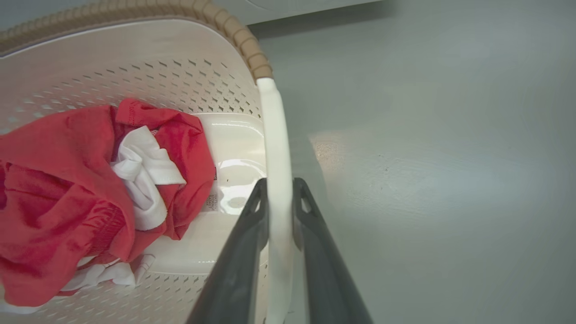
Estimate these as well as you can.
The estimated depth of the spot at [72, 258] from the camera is 16.0 cm.
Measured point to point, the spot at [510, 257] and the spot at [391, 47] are 24.0 cm apart.
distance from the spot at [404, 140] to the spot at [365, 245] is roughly 11.5 cm
